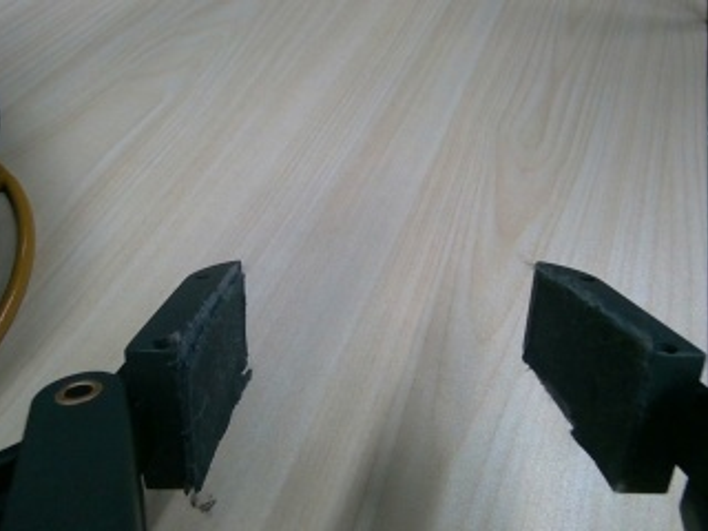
Input: If you measured straight from the spot at x=7, y=215 to the spot at x=552, y=100 with a ruler, what would you get, in metres? Round it. Number only.
Output: 0.23
Input: Tell me how far into the scene the spot at x=167, y=392 sits, measured from the camera. Report lengths in metres. Round it. Number only.
Output: 0.07
Input: What depth does the camera see the spot at x=330, y=370 at, in metres? Round it. Number only.
Output: 0.15
Input: Not the pixel distance, the real one: how far is the spot at x=288, y=366 from the spot at x=363, y=290, in metres? Round it. Number only.
Output: 0.04
Input: Of the spot at x=552, y=100 and the spot at x=363, y=290, is the latter farther from the camera?
Output: No
Input: Tell me which of the spot at x=288, y=366 and the spot at x=7, y=215 is more distant from the lens.
Output: spot at x=7, y=215
Input: Range to the spot at x=266, y=129, in metres? Round it. Number only.
Output: 0.20
Input: Say how far the spot at x=330, y=370 is from the spot at x=167, y=392. Report lengths in metres. Round it. Number only.
Output: 0.08
